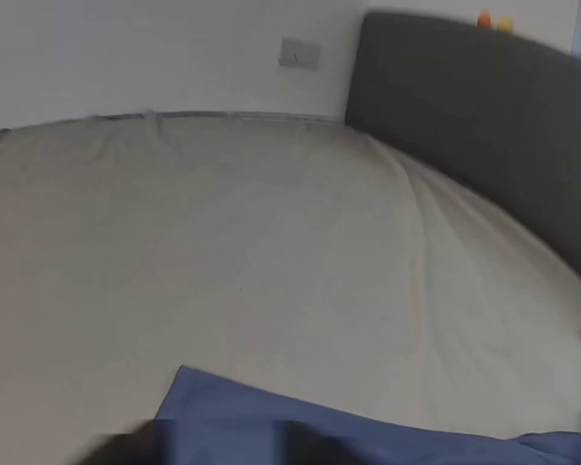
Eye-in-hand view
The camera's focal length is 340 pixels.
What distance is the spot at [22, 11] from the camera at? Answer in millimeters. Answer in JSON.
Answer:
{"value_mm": 653}
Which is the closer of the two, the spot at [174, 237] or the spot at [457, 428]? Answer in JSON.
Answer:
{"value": "spot at [457, 428]"}
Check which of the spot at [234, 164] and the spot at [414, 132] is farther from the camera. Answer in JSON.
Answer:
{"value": "spot at [414, 132]"}
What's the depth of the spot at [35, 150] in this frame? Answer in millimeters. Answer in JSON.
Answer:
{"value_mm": 692}
